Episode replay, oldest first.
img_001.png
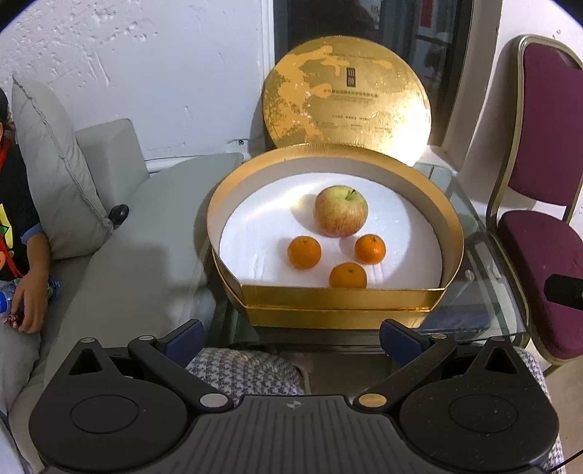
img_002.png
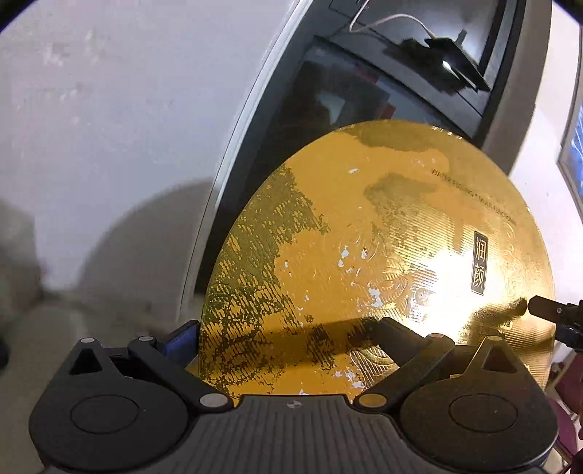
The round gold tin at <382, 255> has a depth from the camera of 15.0 centimetres.
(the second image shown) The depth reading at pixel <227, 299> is 13.0 centimetres.
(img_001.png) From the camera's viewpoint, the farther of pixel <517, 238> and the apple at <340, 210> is pixel <517, 238>.
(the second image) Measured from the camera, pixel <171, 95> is 30.8 centimetres away.
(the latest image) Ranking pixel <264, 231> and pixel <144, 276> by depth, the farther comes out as pixel <144, 276>.
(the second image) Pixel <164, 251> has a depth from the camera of 41.5 centimetres.
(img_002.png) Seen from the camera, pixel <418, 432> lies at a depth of 4.6 centimetres.
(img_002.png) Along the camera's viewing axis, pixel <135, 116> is 31.1 centimetres out.
